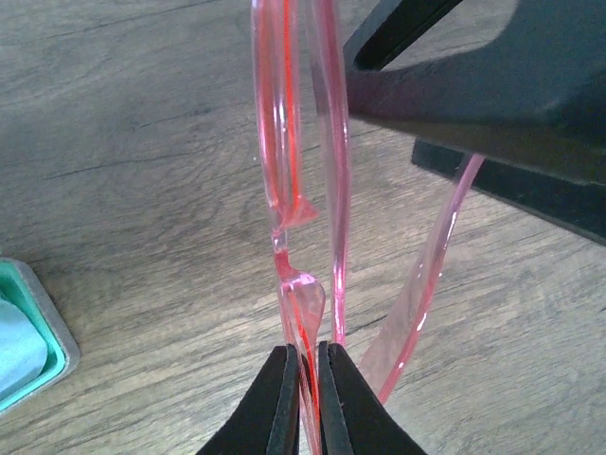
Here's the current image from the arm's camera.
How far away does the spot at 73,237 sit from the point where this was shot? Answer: 203 mm
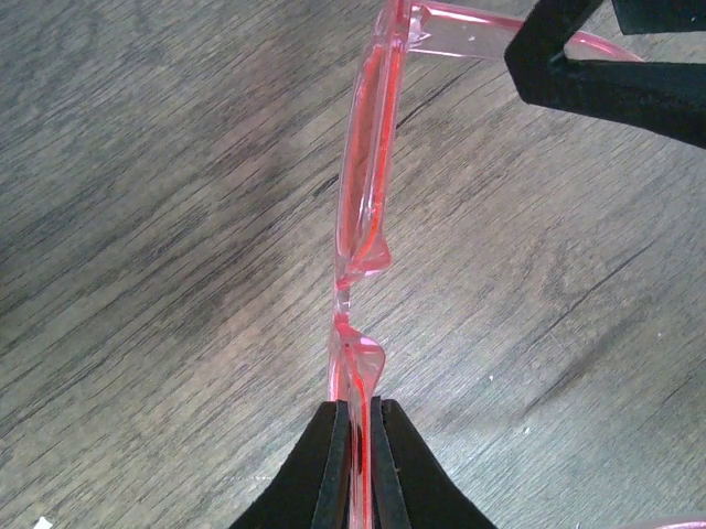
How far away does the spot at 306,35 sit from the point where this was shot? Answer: 162 mm
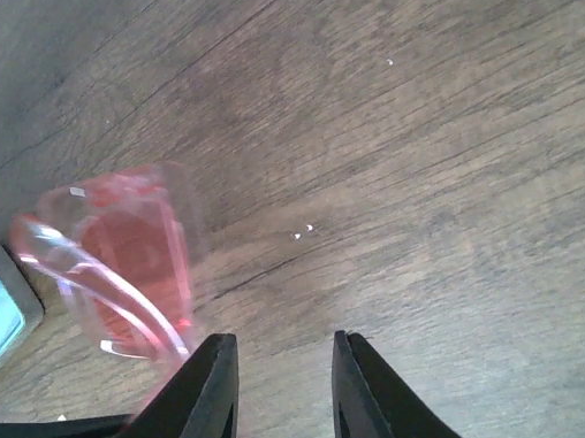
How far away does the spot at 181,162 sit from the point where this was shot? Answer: 236 mm
